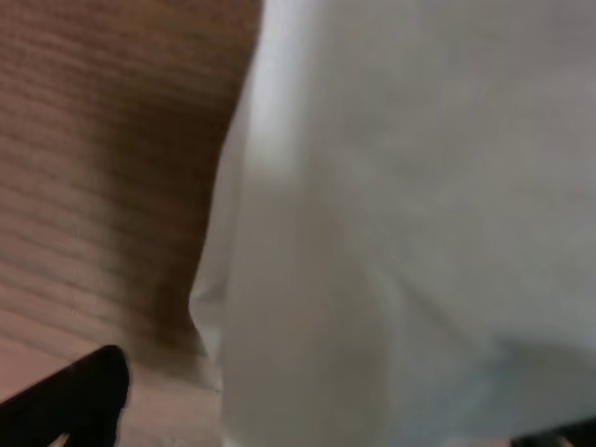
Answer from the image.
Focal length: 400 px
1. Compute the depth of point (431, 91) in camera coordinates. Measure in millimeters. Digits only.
88
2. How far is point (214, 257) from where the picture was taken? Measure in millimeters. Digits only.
99
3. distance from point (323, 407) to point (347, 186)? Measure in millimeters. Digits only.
59
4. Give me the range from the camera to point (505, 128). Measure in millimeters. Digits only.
89
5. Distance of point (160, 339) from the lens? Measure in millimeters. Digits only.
107
